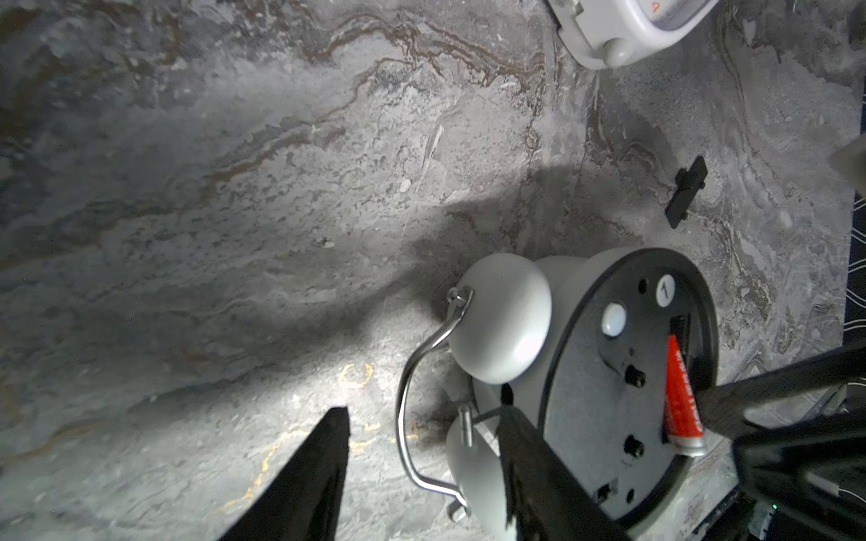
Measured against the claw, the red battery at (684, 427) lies right.
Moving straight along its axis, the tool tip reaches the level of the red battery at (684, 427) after 2.5 centimeters.
